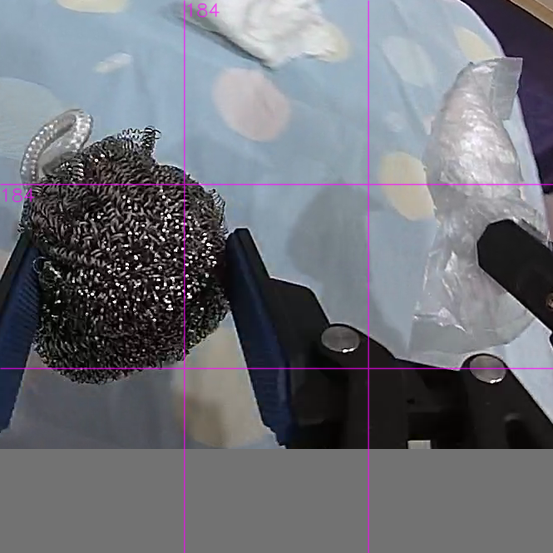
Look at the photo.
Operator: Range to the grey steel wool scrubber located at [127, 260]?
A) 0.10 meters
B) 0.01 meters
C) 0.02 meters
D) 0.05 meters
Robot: A
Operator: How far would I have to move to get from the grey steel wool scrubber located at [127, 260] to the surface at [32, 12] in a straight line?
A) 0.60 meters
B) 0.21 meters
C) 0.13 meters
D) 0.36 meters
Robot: B
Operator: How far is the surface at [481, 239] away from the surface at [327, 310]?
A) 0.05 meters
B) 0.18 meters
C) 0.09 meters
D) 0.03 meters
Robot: C
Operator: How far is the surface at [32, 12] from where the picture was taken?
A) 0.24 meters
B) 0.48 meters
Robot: A
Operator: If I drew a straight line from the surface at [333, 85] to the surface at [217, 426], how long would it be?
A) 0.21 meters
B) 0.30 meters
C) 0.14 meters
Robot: A
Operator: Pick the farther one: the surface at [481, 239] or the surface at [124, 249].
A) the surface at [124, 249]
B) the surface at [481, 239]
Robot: B
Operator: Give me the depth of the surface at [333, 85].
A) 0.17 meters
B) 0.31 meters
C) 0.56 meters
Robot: B
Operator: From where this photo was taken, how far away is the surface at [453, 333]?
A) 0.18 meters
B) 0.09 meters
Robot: A
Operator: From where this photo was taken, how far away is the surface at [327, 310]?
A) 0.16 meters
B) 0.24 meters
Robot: B
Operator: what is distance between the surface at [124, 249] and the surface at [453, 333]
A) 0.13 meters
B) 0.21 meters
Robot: A
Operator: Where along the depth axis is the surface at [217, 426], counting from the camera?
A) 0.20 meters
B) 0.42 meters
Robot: A
